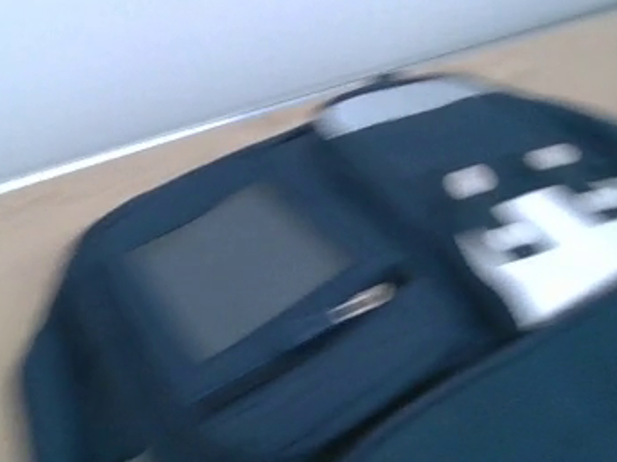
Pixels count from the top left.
> What distance is the blurred bag near column 438, row 416 from the camera at in centimetres?
About 25.4 centimeters.
> What distance is the point at column 495, row 257 from the camera at in centimetres?
About 30.3 centimeters.
> What distance is the point at column 522, row 310 from the camera at in centimetres?
About 28.2 centimeters.
